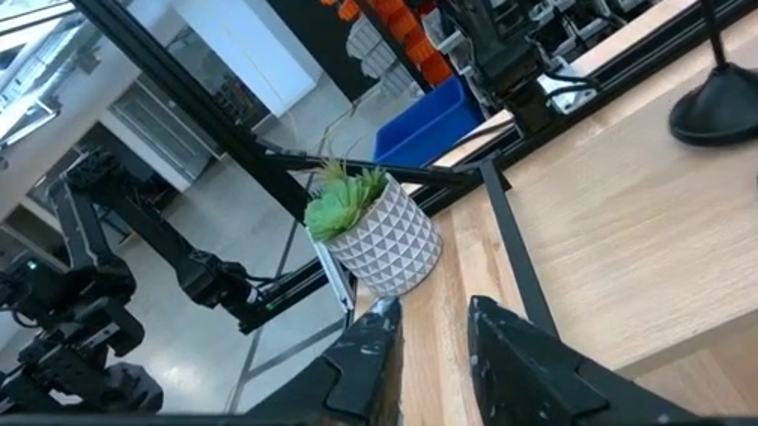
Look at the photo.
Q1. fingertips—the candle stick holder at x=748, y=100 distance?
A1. I'd put it at 27.0 cm.

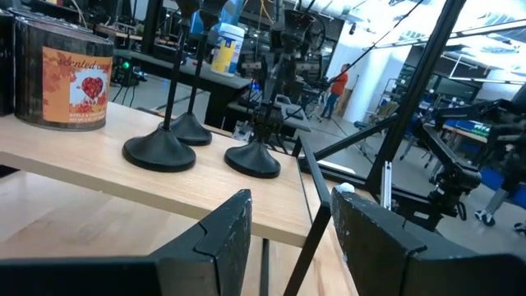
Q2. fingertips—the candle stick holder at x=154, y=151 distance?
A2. I'd put it at 18.0 cm.

